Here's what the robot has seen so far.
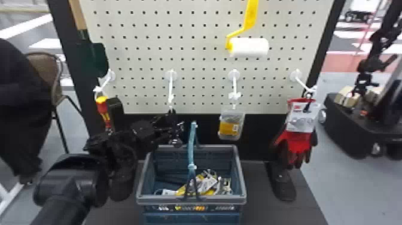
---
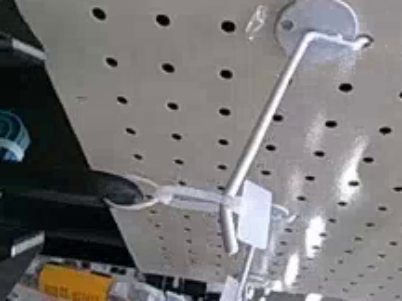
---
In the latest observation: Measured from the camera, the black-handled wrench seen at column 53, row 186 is 11.6 cm away.
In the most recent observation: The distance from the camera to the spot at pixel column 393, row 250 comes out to 34.0 cm.
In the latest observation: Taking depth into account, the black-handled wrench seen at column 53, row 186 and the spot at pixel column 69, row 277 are 15.5 cm apart.
